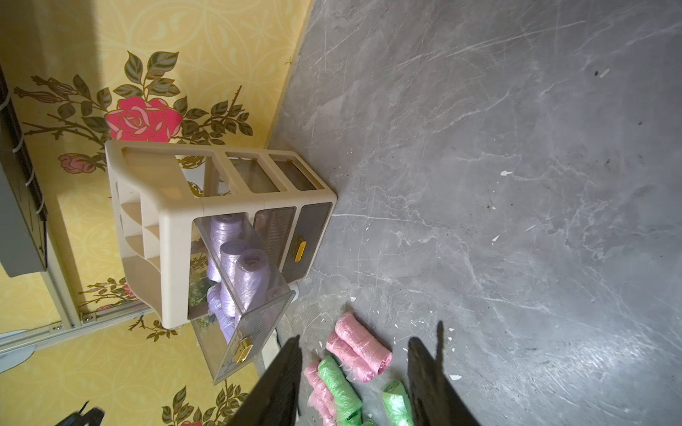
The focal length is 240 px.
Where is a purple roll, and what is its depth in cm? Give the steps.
Pixel: (252, 271)
Edge pixels: (250, 305), (253, 249)
Apparent size = √((253 − 250)² + (305 − 249)²) = 56 px
Real size ≈ 6.6 cm
Distance from the camera = focal length × real size / apparent size = 240 × 6.6 / 56 = 28.3 cm
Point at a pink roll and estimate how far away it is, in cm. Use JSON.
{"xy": [349, 329], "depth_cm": 41.5}
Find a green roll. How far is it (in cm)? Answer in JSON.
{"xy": [394, 395], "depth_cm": 35.4}
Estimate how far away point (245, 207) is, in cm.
31.4
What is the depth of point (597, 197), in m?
0.21
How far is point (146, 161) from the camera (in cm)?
31.0
